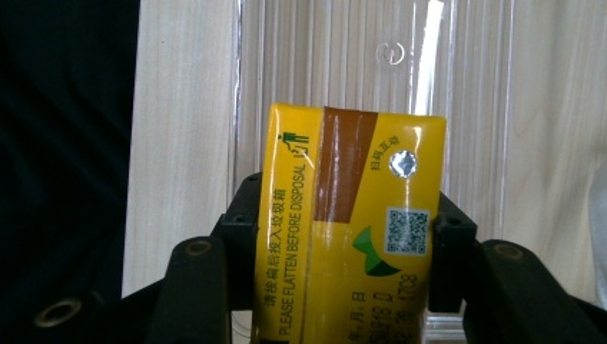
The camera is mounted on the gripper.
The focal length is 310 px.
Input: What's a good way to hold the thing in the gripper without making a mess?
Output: Grip it gently by its sides, since squeezing too hard could crush it and make it leak.
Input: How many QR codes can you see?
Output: Just one.
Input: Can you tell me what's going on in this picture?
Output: A black two-fingered gripper is holding a yellow drink carton over a clear plastic tray on a pale wooden surface.
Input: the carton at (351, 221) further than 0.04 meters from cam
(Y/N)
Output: Y.
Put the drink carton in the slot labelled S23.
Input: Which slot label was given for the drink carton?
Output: S23
